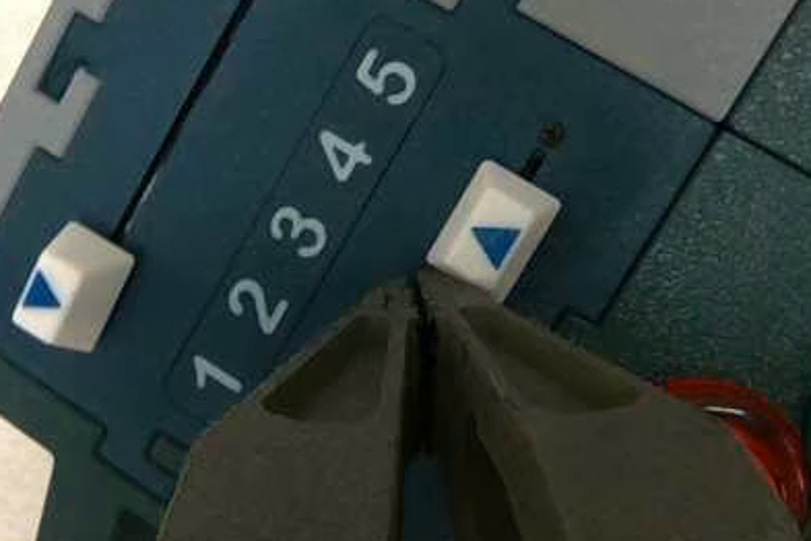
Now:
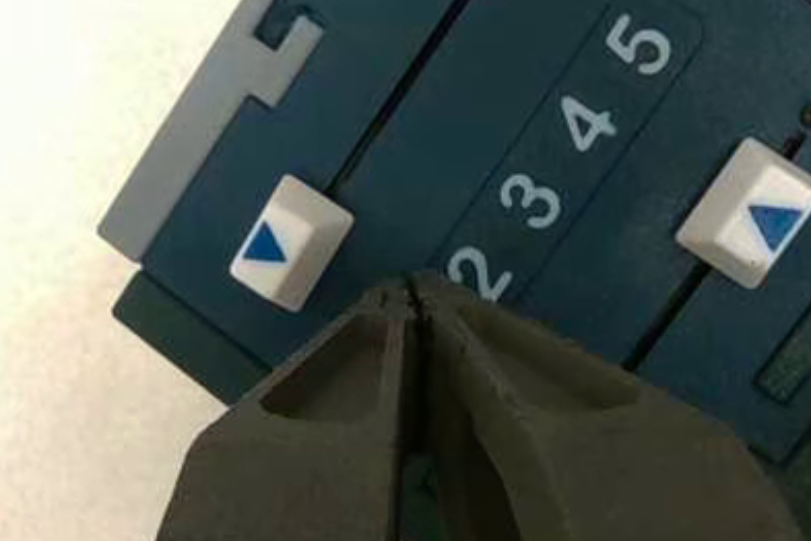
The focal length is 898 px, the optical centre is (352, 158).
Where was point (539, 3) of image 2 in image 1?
[293, 42]
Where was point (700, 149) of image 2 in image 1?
[449, 173]
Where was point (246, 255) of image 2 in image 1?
[25, 303]
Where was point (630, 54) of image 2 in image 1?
[379, 86]
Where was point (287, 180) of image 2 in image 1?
[70, 228]
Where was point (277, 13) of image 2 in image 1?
[58, 66]
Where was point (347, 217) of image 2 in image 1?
[128, 259]
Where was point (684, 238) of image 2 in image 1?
[434, 259]
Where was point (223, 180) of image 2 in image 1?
[18, 230]
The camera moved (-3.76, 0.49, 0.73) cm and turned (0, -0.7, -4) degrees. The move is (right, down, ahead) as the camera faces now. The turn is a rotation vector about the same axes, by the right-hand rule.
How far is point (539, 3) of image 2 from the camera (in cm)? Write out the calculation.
Match in image 1: (293, 42)
Lens distortion: small
Corrected for the turn = (293, 42) rotated by (0, 0.7, 4) degrees = (312, 39)
Parallax in x = 312 − 539 = -227 px
Pixels from centre = 312 − 352 = -40 px
Depth = (focal length × move right − pixels from centre × move ahead) ÷ parallax = (898 × (-3.76) − (-40) × 0.73) ÷ (-227) = (-3376.48 − (-29.2)) ÷ (-227) = -3347.28 ÷ (-227) = 14.7 cm
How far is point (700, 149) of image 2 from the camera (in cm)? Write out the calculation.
Match in image 1: (449, 173)
Lens distortion: small
Corrected for the turn = (449, 173) rotated by (0, 0.7, 4) degrees = (459, 180)
Parallax in x = 459 − 700 = -241 px
Pixels from centre = 459 − 352 = 107 px
Depth = (focal length × move right − pixels from centre × move ahead) ÷ parallax = (898 × (-3.76) − 107 × 0.73) ÷ (-241) = (-3376.48 − 78.11) ÷ (-241) = -3454.59 ÷ (-241) = 14.3 cm
